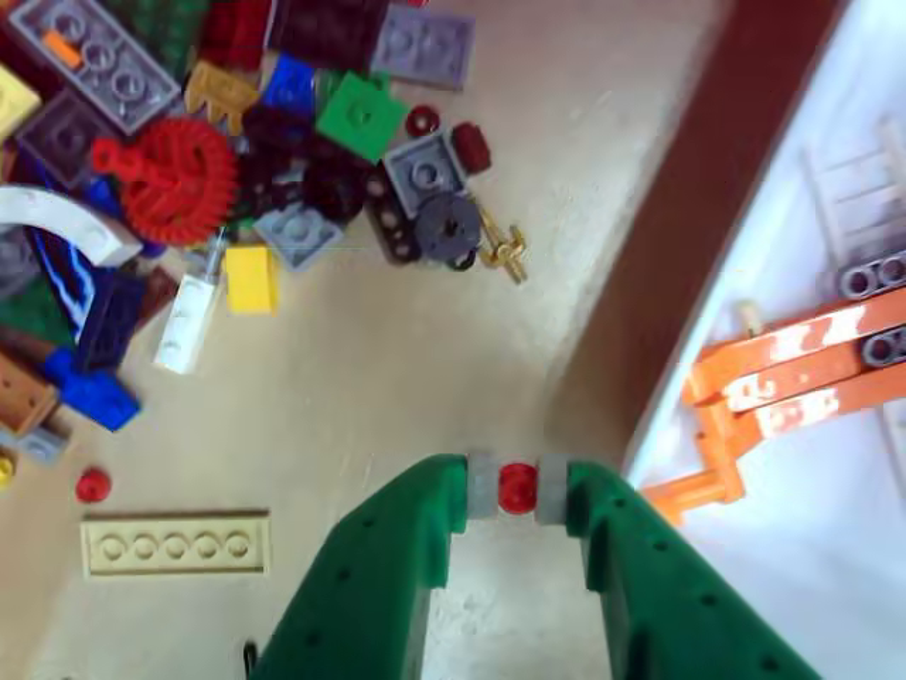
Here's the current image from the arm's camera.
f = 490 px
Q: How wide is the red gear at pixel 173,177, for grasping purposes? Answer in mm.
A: Something like 32 millimetres.
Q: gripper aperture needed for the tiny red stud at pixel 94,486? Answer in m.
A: 0.011 metres wide.
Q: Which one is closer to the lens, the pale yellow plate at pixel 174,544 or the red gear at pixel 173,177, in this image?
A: It looks like the red gear is nearer.
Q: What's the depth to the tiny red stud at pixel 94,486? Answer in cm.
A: About 15.1 centimetres.
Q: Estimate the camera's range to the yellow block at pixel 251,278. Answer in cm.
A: The yellow block at pixel 251,278 sits about 13.6 centimetres away.
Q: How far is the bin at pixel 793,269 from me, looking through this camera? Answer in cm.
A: It's about 13.3 centimetres away.
